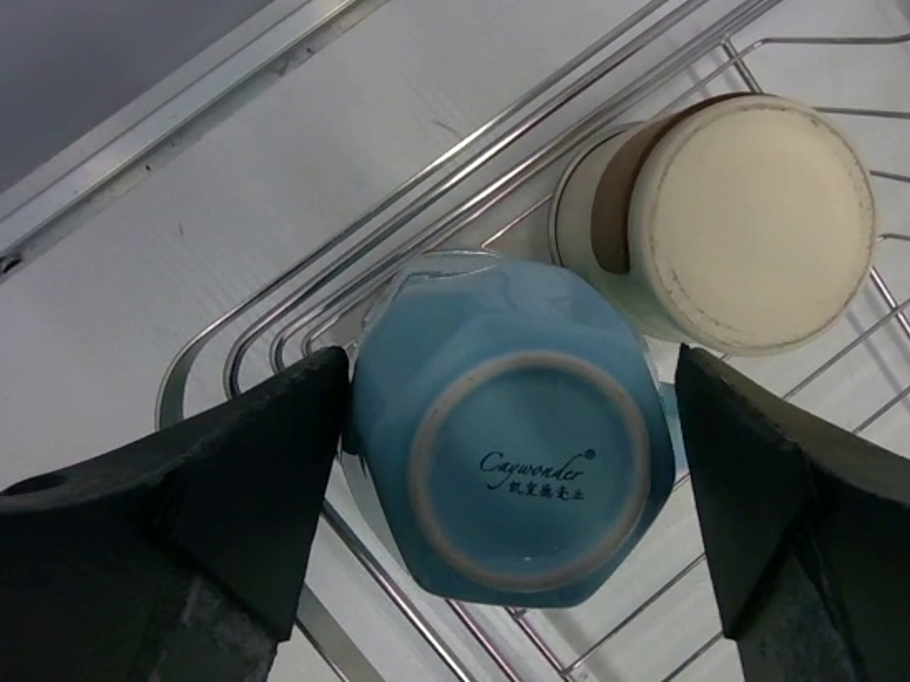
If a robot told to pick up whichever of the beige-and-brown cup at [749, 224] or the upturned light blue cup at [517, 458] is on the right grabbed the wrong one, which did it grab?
the upturned light blue cup
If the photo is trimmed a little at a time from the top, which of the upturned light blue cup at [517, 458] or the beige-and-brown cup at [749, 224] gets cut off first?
the beige-and-brown cup
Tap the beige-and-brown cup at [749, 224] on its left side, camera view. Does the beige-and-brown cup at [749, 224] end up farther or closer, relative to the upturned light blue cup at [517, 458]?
farther
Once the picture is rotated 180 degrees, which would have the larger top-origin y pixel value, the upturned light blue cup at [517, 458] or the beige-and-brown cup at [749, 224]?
the beige-and-brown cup
